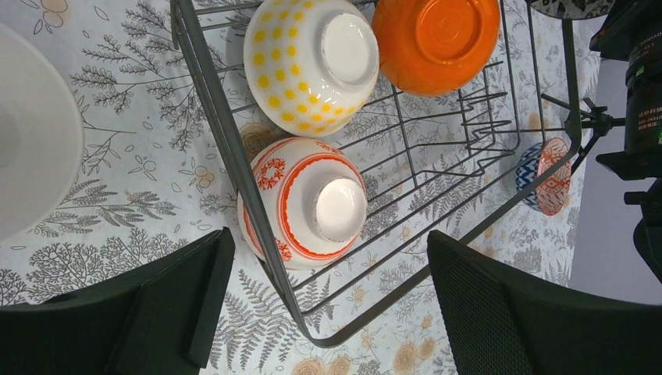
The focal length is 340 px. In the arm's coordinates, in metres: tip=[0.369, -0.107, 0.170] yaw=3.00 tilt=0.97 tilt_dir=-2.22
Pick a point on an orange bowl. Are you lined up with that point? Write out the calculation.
Orange bowl: at (437, 34)
Where the gripper would land if it went straight down: (219, 204)
Error right in the image: about 0.151 m
Error up in the image: about 0.141 m
Image right, in the arm's axes = (cos(yaw), sin(yaw)) = (cos(3.00), sin(3.00)) = (-0.990, 0.141)
Image up, in the arm's axes = (-sin(yaw), cos(yaw)) = (-0.141, -0.990)
Move = error right * image right + error up * image up = 0.151 * (-0.990, 0.141) + 0.141 * (-0.141, -0.990) = (-0.169, -0.118) m
New position = tip + move = (0.369, -0.107) + (-0.169, -0.118) = (0.200, -0.225) m
Length of the move = sqrt((-0.169)^2 + (-0.118)^2) = 0.206 m
Lined up (within 0.02 m)? 0.206 >= 0.02, so no
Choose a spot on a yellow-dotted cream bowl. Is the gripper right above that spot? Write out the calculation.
Yellow-dotted cream bowl: at (311, 55)
Where the gripper would land if it went straight down: (219, 204)
Error right in the image: about 0.042 m
Error up in the image: about 0.109 m
Image right, in the arm's axes = (cos(yaw), sin(yaw)) = (cos(3.00), sin(3.00)) = (-0.990, 0.141)
Image up, in the arm's axes = (-sin(yaw), cos(yaw)) = (-0.141, -0.990)
Move = error right * image right + error up * image up = 0.042 * (-0.990, 0.141) + 0.109 * (-0.141, -0.990) = (-0.057, -0.102) m
New position = tip + move = (0.369, -0.107) + (-0.057, -0.102) = (0.312, -0.209) m
Length of the move = sqrt((-0.057)^2 + (-0.102)^2) = 0.117 m
Lined up (within 0.02 m)? 0.117 >= 0.02, so no
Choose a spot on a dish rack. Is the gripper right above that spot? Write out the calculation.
Dish rack: at (485, 128)
Where the gripper would land if it went straight down: (219, 204)
Error right in the image: about 0.349 m
Error up in the image: about 0.085 m
Image right, in the arm's axes = (cos(yaw), sin(yaw)) = (cos(3.00), sin(3.00)) = (-0.990, 0.141)
Image up, in the arm's axes = (-sin(yaw), cos(yaw)) = (-0.141, -0.990)
Move = error right * image right + error up * image up = 0.349 * (-0.990, 0.141) + 0.085 * (-0.141, -0.990) = (-0.357, -0.035) m
New position = tip + move = (0.369, -0.107) + (-0.357, -0.035) = (0.012, -0.142) m
Length of the move = sqrt((-0.357)^2 + (-0.035)^2) = 0.359 m
Lined up (within 0.02 m)? 0.359 >= 0.02, so no
